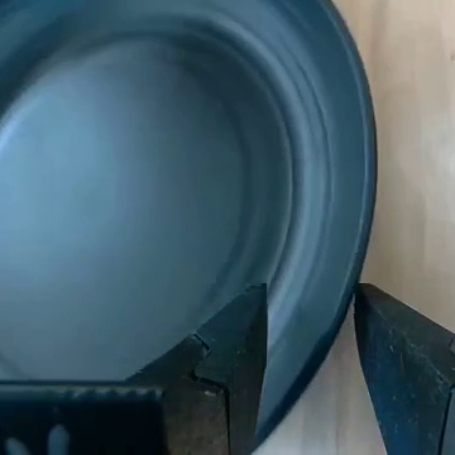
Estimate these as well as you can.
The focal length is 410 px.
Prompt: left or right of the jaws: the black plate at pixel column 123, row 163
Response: Left.

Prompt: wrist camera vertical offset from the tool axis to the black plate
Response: 0.028m up.

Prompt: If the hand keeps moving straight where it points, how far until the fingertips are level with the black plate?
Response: 0.050m.

